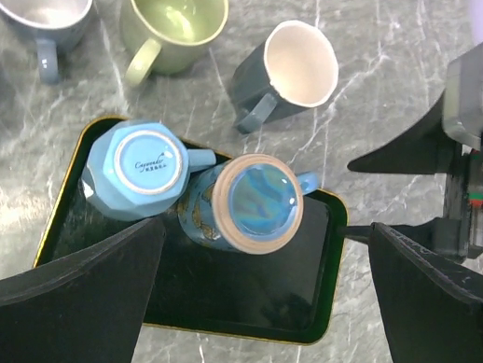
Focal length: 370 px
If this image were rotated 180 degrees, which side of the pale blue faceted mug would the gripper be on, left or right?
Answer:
left
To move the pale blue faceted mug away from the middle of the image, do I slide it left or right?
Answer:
left
